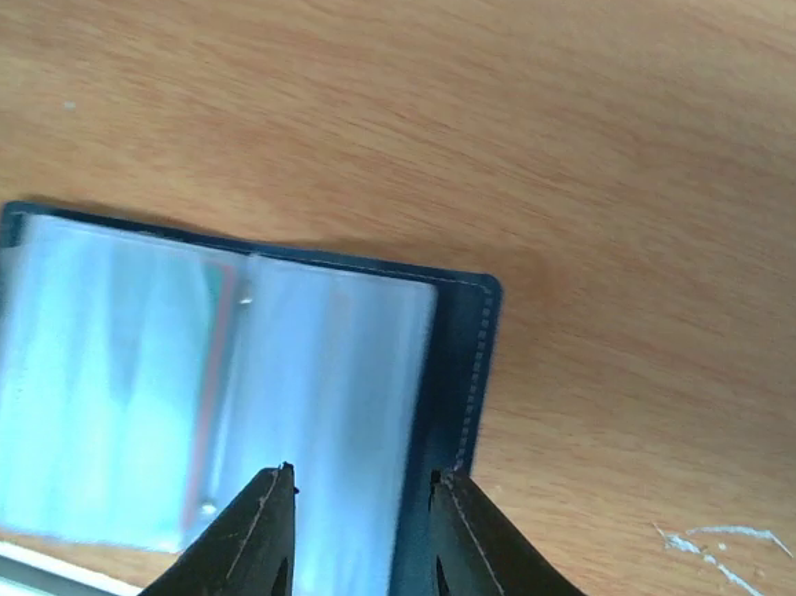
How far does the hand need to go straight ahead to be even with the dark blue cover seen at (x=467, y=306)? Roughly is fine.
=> About 88 millimetres along the axis.
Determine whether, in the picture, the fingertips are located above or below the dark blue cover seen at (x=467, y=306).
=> In the picture, the fingertips are below the dark blue cover seen at (x=467, y=306).
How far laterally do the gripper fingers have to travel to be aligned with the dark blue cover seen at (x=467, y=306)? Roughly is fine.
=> Maybe 34 millimetres to the right.
